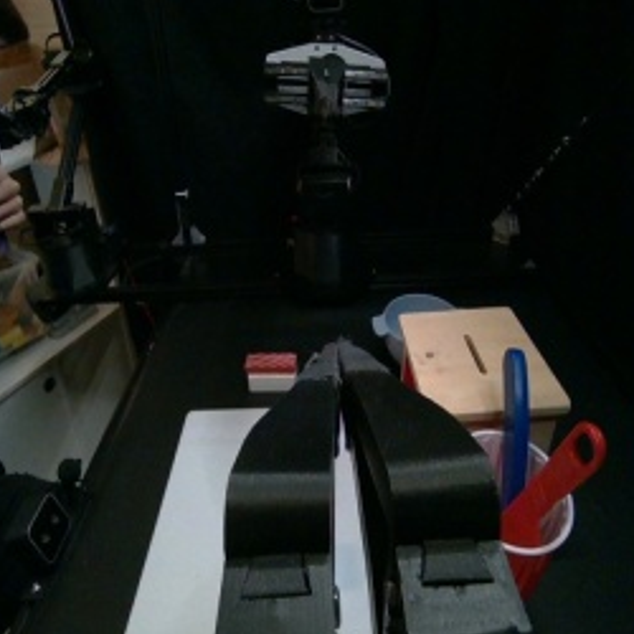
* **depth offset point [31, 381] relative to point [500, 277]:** 157 millimeters
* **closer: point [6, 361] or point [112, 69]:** point [112, 69]
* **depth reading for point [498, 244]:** 869 millimeters
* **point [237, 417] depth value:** 548 millimeters
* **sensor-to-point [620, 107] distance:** 567 millimeters
